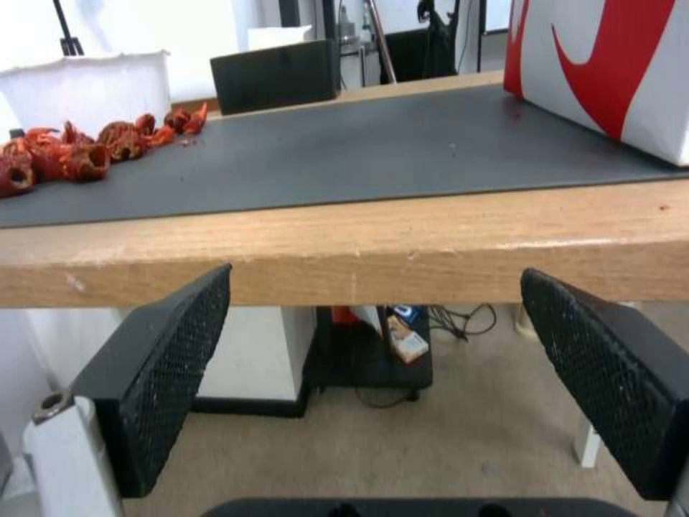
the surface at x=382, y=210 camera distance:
18.7 cm.
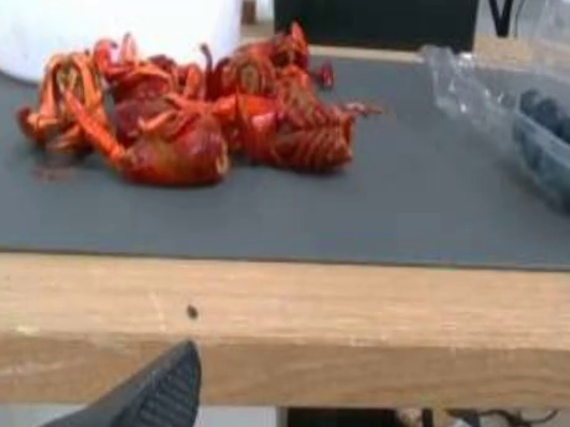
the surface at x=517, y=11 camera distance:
276.0 cm.
